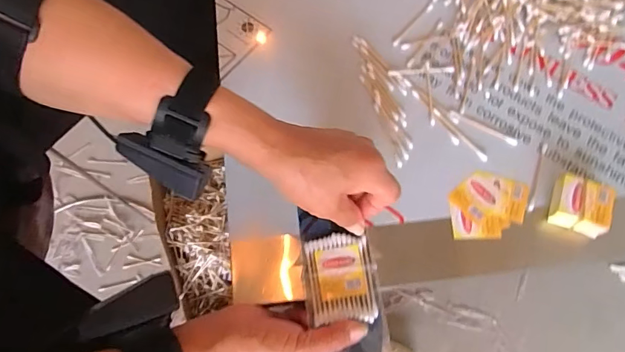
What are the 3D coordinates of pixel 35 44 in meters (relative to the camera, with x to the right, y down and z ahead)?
(-0.164, -0.078, 0.255)

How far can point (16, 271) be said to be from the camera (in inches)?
14.20

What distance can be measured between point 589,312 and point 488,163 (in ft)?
1.99

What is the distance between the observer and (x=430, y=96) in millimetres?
436

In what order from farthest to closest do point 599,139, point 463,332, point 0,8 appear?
point 463,332, point 599,139, point 0,8

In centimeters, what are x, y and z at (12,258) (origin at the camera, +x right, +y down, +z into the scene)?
(-25.6, 7.1, 36.4)

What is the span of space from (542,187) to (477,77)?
0.13 metres

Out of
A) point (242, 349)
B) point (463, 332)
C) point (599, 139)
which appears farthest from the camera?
point (463, 332)

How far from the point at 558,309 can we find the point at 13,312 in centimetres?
86.2

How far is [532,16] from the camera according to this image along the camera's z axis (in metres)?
0.46

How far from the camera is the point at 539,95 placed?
0.44 m

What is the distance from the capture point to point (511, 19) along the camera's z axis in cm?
46.3

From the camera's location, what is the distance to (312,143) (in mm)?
316

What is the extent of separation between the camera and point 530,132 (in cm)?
42.6

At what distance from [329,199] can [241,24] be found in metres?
0.26

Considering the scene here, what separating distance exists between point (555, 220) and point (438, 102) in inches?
6.13

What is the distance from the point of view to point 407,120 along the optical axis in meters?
0.43

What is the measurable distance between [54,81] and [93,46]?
0.112ft

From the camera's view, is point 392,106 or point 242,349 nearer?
point 242,349

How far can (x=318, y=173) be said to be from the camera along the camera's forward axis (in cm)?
30.6

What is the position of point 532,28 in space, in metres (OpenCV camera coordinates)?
(0.239, -0.160, 0.463)

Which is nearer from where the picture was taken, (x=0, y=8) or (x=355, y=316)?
(x=0, y=8)

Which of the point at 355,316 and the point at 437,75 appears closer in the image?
the point at 355,316
